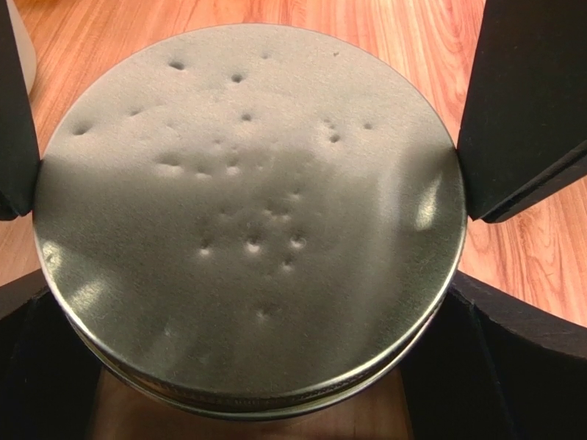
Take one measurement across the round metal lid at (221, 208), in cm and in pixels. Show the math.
Real span ~ 7.6 cm
Endpoints: (51, 138), (442, 300)
Apparent span = sqrt((442 - 51)**2 + (300 - 138)**2) = 423 px
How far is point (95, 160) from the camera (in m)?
0.089
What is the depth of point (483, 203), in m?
0.085
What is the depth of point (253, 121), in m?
0.092
